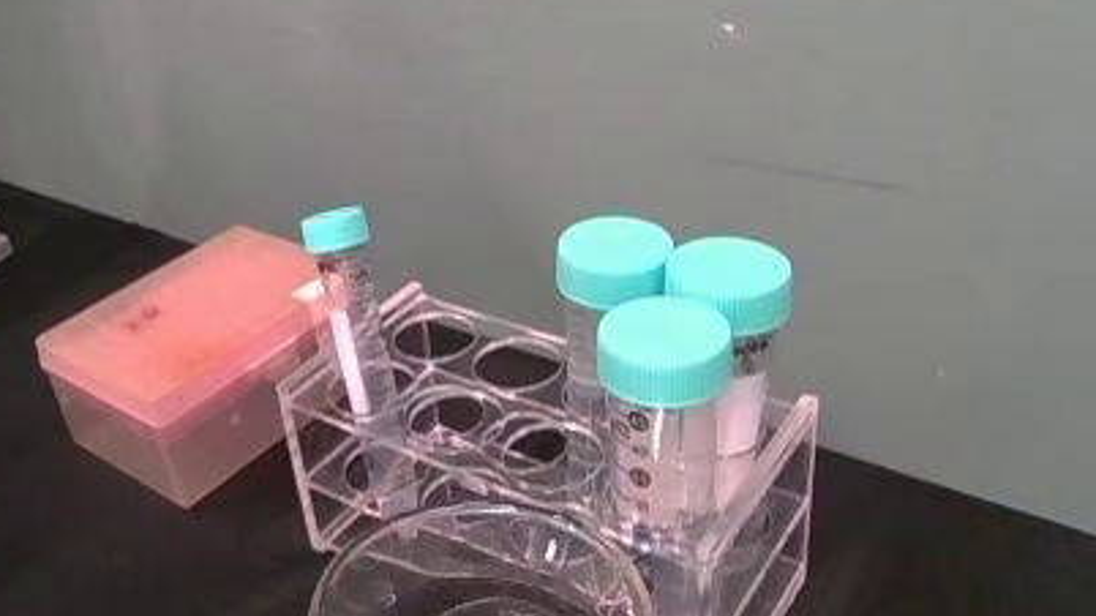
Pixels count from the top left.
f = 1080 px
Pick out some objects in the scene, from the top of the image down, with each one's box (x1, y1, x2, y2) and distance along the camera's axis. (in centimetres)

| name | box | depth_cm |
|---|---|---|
| centrifuge tube with teal cap | [300, 204, 417, 515] | 34.7 |
| centrifuge tube with teal cap | [556, 215, 673, 422] | 30.8 |
| pink plastic box | [35, 226, 316, 507] | 40.5 |
| centrifuge tube with teal cap | [665, 237, 793, 507] | 28.9 |

